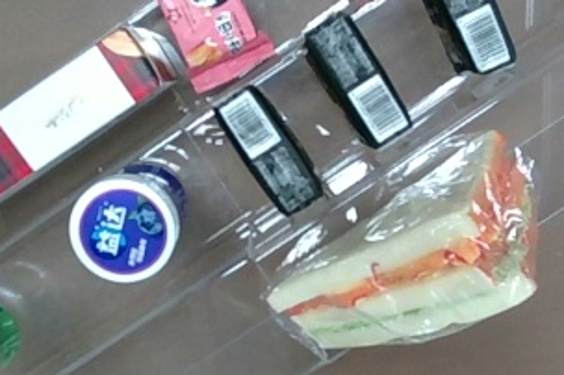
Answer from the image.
**If this image were split down the middle into two tiles, which tile would hold the sandwich, right or left?**
right

**Which border of the image, right or left, is farther from the sandwich?**
left

